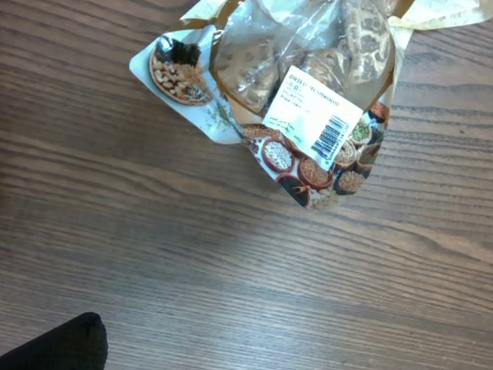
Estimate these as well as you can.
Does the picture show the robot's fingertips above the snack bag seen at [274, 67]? no
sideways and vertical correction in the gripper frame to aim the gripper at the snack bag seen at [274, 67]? left: 12 millimeters / up: 49 millimeters
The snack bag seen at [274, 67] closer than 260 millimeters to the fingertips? yes
